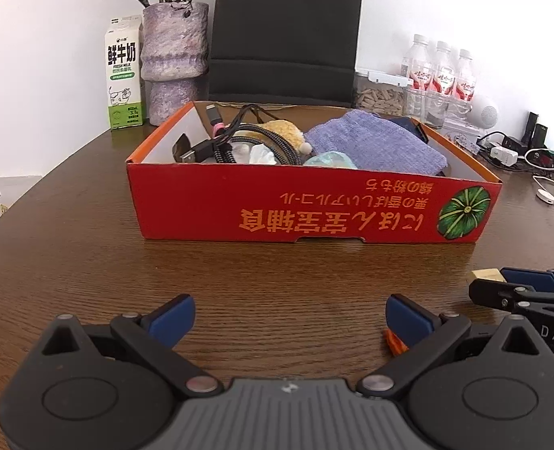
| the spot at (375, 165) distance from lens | 28 cm |
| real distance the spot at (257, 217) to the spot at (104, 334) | 16 cm |
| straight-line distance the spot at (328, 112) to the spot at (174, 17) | 32 cm |
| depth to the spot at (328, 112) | 40 cm |
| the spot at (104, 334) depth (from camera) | 8 cm |
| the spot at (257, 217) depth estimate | 23 cm |
